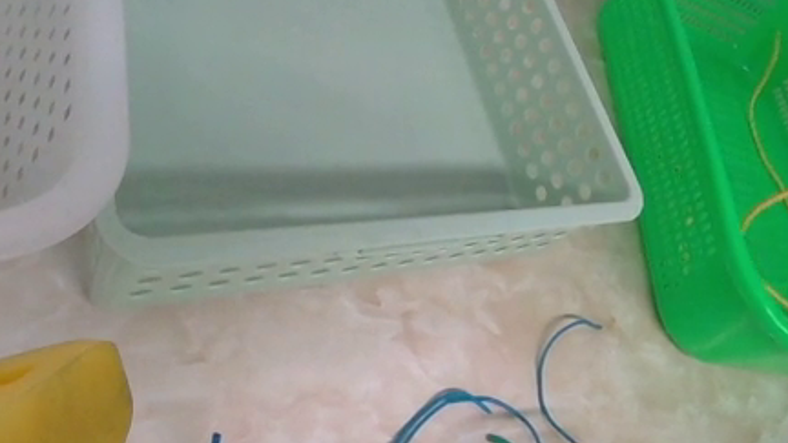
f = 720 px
Taken left-right from the claw, the white perforated plastic basket at x=363, y=95 is located 6.9 cm left.
Projected onto the approach axis, the distance from the fingertips to the white perforated plastic basket at x=363, y=95 comes to 30.9 cm.
